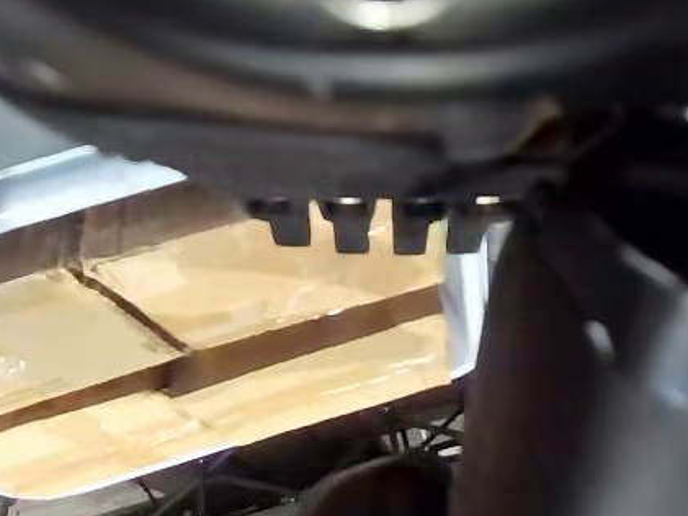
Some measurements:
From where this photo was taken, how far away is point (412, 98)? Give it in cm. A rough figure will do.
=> Point (412, 98) sits 5 cm from the camera.
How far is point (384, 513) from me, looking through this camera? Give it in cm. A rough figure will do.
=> Point (384, 513) sits 9 cm from the camera.
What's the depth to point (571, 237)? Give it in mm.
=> The range from the camera to point (571, 237) is 50 mm.
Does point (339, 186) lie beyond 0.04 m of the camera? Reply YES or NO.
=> YES
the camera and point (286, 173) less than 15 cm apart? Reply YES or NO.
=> YES
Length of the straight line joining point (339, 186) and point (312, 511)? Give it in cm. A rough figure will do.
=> distance from point (339, 186) to point (312, 511) is roughly 6 cm
